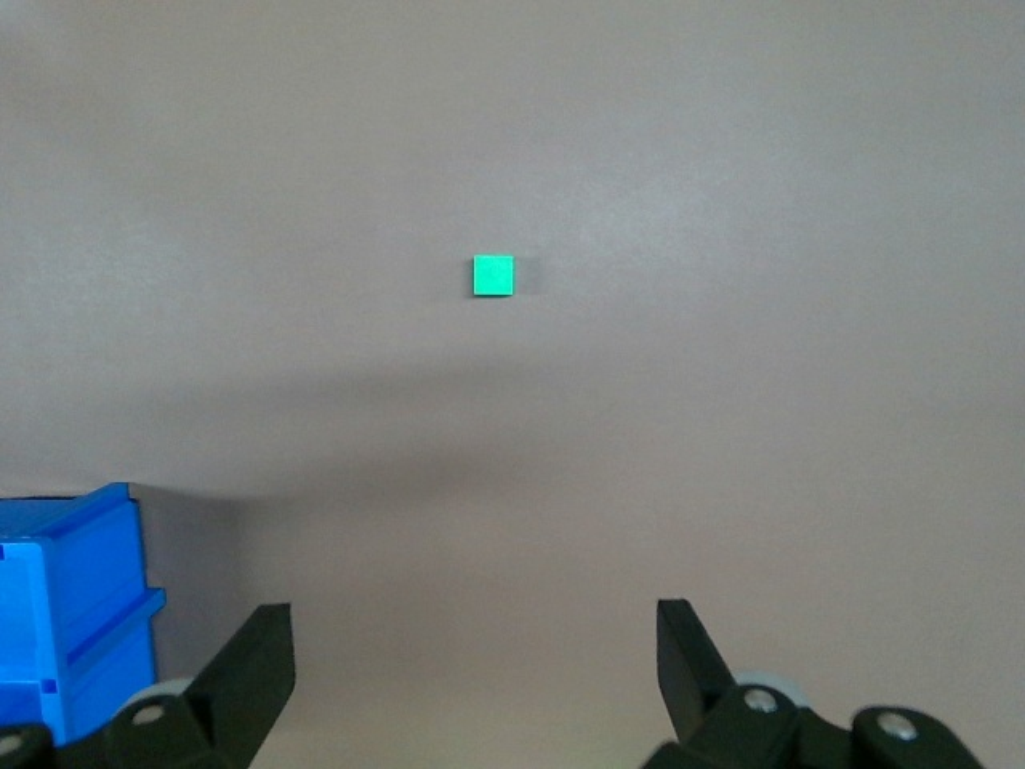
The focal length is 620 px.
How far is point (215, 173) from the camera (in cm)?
57.6
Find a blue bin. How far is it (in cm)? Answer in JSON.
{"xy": [66, 609], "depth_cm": 53.1}
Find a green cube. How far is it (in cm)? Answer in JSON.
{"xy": [492, 274], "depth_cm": 56.3}
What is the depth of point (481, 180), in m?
0.571
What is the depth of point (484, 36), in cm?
54.9
